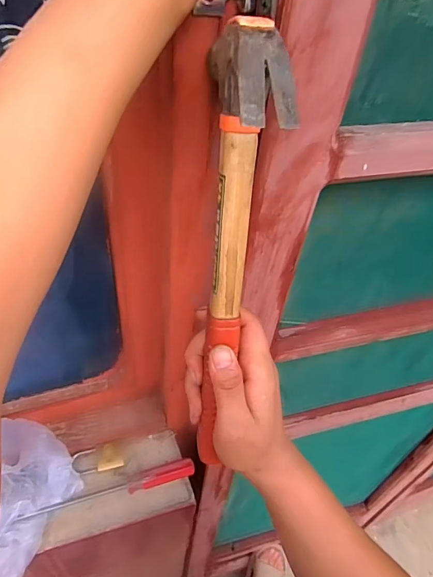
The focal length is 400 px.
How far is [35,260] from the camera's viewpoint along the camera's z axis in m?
0.17

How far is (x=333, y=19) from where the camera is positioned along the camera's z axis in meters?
0.21

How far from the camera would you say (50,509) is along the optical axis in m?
0.47

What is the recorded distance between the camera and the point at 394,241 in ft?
1.33

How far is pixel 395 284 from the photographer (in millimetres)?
450

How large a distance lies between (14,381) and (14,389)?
1.0 centimetres

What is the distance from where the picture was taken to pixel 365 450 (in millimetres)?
1064

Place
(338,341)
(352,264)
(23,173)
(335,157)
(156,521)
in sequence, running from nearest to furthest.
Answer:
1. (23,173)
2. (335,157)
3. (352,264)
4. (338,341)
5. (156,521)

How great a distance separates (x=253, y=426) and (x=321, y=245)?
177 mm

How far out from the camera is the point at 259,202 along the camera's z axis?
0.28m

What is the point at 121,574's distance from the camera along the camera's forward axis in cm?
122.3

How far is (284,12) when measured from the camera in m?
0.21

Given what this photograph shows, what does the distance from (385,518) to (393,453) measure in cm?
68.6

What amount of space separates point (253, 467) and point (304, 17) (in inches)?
10.85

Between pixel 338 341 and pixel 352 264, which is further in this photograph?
pixel 338 341

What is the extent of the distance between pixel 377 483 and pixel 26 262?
119.9 cm

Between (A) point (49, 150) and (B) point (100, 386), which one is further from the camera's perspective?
(B) point (100, 386)

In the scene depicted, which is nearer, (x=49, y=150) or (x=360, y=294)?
(x=49, y=150)

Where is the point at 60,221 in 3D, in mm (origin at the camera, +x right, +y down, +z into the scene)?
(-72, -30, 180)

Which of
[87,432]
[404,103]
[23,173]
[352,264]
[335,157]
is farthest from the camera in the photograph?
[404,103]

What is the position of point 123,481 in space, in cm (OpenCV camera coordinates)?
(-12.2, 25.2, 50.6)

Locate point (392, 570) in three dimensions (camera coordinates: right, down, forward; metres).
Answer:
(0.146, 0.236, 0.332)

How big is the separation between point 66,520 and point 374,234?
479 mm
